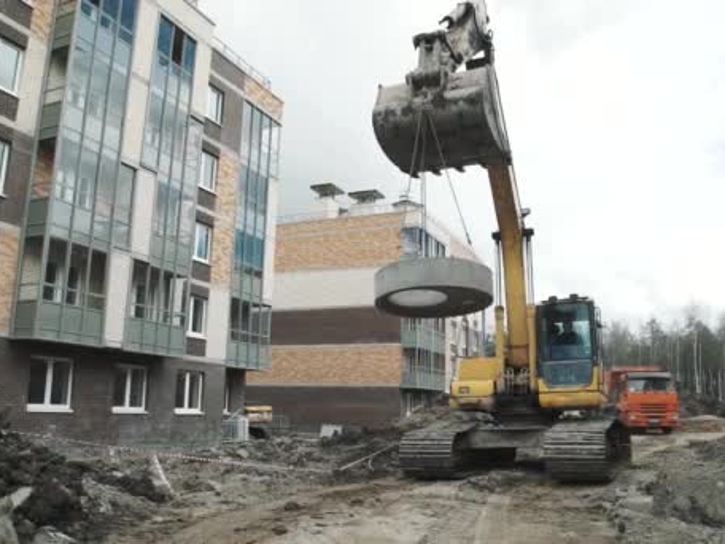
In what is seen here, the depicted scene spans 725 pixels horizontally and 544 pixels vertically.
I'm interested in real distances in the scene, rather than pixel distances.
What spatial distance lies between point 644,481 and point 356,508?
622cm

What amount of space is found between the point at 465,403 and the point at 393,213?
102 ft

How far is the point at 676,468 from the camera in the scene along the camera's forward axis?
39.7 feet

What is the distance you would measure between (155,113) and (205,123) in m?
4.22

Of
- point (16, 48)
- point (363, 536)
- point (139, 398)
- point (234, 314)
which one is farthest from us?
point (234, 314)

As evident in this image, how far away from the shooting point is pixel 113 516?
32.8ft

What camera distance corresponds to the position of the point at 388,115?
11065 millimetres

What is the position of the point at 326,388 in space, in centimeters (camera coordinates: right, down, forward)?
(-224, 733, 4435)

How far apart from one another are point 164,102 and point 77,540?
18013 millimetres

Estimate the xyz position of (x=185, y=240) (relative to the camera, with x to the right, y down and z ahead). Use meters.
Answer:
(-6.09, -1.06, 24.40)

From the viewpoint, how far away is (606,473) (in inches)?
517

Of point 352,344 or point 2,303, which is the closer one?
point 2,303

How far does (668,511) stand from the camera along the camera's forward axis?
9847 millimetres

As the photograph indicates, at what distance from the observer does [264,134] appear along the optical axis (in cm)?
3168

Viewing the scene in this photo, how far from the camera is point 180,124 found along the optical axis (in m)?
24.7

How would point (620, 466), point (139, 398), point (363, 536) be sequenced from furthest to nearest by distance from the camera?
point (139, 398) > point (620, 466) > point (363, 536)

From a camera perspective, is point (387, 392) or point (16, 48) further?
point (387, 392)

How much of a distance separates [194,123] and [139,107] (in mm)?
3321

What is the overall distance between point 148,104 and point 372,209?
27095mm

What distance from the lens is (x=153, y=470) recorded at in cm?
1404

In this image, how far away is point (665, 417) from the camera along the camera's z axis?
29.6 metres

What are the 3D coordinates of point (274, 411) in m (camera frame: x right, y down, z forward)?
(-5.65, 8.92, 45.41)
